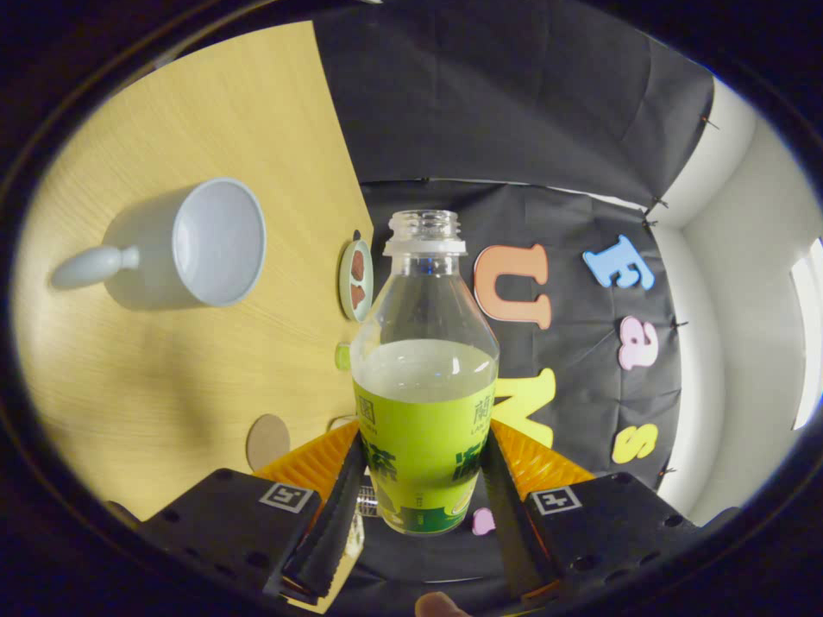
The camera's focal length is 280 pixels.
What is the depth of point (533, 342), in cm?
84.7
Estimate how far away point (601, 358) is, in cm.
84.4
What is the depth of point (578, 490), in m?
0.059
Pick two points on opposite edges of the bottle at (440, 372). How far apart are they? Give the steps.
Physical span ≈ 5.4 cm
Endpoints: (352, 372), (497, 372)
Apparent span = 497 - 352 = 145 px
